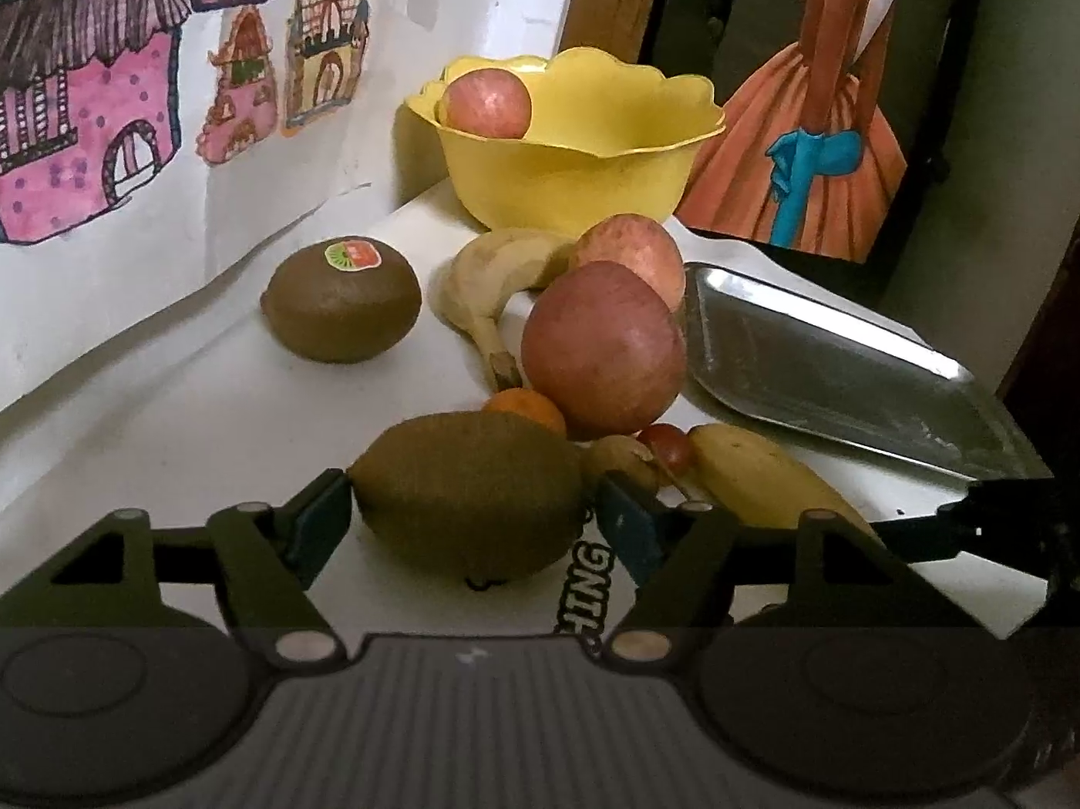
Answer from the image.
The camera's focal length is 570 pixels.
Scanning this image left to right, as in English, would you reach the metal tray located at 783,358 before or after the centre?
(A) before (B) after
B
Which way must the camera pan, left or right, for the kiwi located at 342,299 to leave the frame without ever passing the middle?
(A) right (B) left
A
